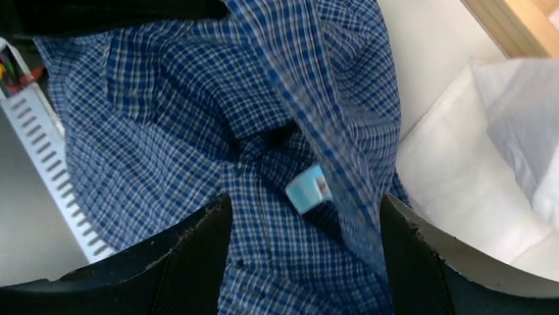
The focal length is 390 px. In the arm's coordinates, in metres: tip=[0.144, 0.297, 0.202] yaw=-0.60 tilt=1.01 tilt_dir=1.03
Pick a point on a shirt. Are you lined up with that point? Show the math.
Shirt: at (306, 13)
Going straight down, the gripper lands at: (322, 202)
Offset right in the picture ≈ 0.000 m
Offset up in the picture ≈ 0.078 m
Picture right, in the arm's axes = (cos(yaw), sin(yaw)) = (cos(-0.60), sin(-0.60)) = (0.825, -0.565)
Picture up, in the arm's axes = (-sin(yaw), cos(yaw)) = (0.565, 0.825)
Move = offset right × picture right + offset up × picture up = 0.000 × (0.825, -0.565) + 0.078 × (0.565, 0.825) = (0.044, 0.064) m
Goal = tip + move = (0.144, 0.297) + (0.044, 0.064) = (0.188, 0.361) m
Length of the move = √(0.044² + 0.064²) = 0.078 m
Lined up (within 0.02 m)? 0.078 ≥ 0.02, so no
